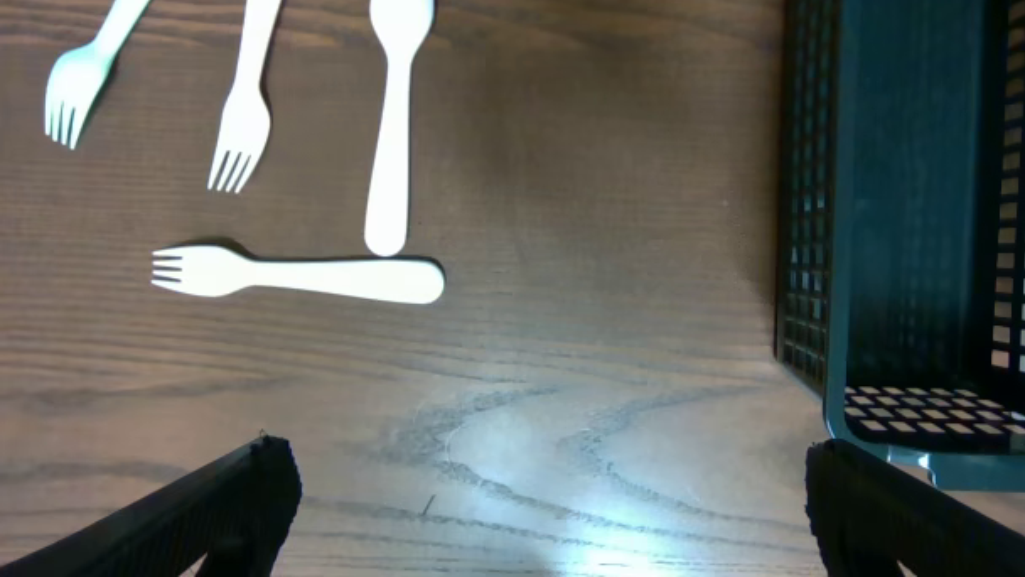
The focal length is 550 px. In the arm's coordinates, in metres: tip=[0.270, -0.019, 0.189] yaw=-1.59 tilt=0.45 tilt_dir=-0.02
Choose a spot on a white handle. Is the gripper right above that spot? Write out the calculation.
White handle: pixel (380, 280)
Where the gripper would land: (539, 336)
Error right in the image ≈ -0.087 m
Error up in the image ≈ 0.028 m
Image right, in the arm's axes = (cos(yaw), sin(yaw)) = (cos(-1.59), sin(-1.59)) = (-0.019, -1.000)
Image up, in the arm's axes = (-sin(yaw), cos(yaw)) = (1.000, -0.019)
Move = error right * image right + error up * image up = -0.087 * (-0.019, -1.000) + 0.028 * (1.000, -0.019) = (0.030, 0.086) m
New position = tip + move = (0.270, -0.019) + (0.030, 0.086) = (0.300, 0.067) m
Length of the move = sqrt(0.030^2 + 0.086^2) = 0.091 m
Lined up (within 0.02 m)? 0.091 >= 0.02, so no
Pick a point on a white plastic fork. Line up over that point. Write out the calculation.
White plastic fork: pixel (245, 115)
Where the gripper would land: (539, 336)
Error right in the image ≈ -0.160 m
Error up in the image ≈ 0.117 m
Image right, in the arm's axes = (cos(yaw), sin(yaw)) = (cos(-1.59), sin(-1.59)) = (-0.019, -1.000)
Image up, in the arm's axes = (-sin(yaw), cos(yaw)) = (1.000, -0.019)
Move = error right * image right + error up * image up = -0.160 * (-0.019, -1.000) + 0.117 * (1.000, -0.019) = (0.120, 0.158) m
New position = tip + move = (0.270, -0.019) + (0.120, 0.158) = (0.390, 0.139) m
Length of the move = sqrt(0.120^2 + 0.158^2) = 0.198 m
Lined up to begin with (within 0.02 m)? 0.198 >= 0.02, so no
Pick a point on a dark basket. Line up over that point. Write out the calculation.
Dark basket: pixel (928, 301)
Where the gripper would land: (539, 336)
Error right in the image ≈ 0.208 m
Error up in the image ≈ 0.021 m
Image right, in the arm's axes = (cos(yaw), sin(yaw)) = (cos(-1.59), sin(-1.59)) = (-0.019, -1.000)
Image up, in the arm's axes = (-sin(yaw), cos(yaw)) = (1.000, -0.019)
Move = error right * image right + error up * image up = 0.208 * (-0.019, -1.000) + 0.021 * (1.000, -0.019) = (0.017, -0.208) m
New position = tip + move = (0.270, -0.019) + (0.017, -0.208) = (0.287, -0.227) m
Length of the move = sqrt(0.017^2 + (-0.208)^2) = 0.209 m
Lined up to begin with (within 0.02 m)? 0.209 >= 0.02, so no
